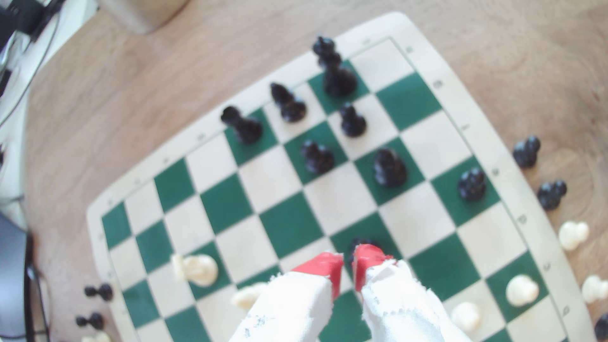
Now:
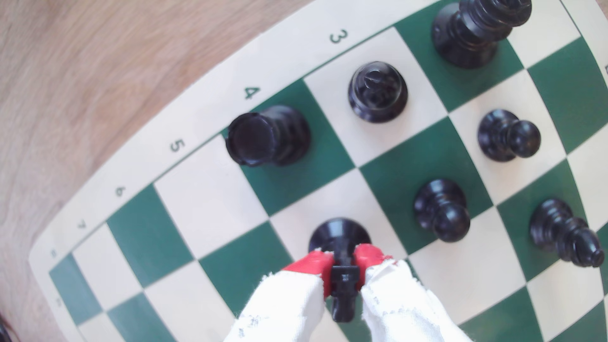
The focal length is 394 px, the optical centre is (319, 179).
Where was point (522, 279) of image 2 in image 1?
[374, 207]
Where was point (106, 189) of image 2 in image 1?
[158, 159]
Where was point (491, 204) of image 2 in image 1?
[349, 161]
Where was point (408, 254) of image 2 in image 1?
[303, 187]
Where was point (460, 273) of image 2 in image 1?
[332, 199]
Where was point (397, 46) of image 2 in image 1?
[306, 90]
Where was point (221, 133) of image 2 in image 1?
[224, 131]
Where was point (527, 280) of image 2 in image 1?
[378, 208]
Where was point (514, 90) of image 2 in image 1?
[365, 104]
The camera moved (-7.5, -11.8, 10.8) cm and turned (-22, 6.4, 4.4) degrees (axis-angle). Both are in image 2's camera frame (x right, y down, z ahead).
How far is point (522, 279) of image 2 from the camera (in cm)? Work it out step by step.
Match in image 1: (374, 207)
Lens distortion: too large to triangulate
Depth ≈ 13.0 cm
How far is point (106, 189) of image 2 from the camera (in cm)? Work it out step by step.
Match in image 1: (158, 159)
Lens distortion: too large to triangulate
Depth ≈ 15.4 cm
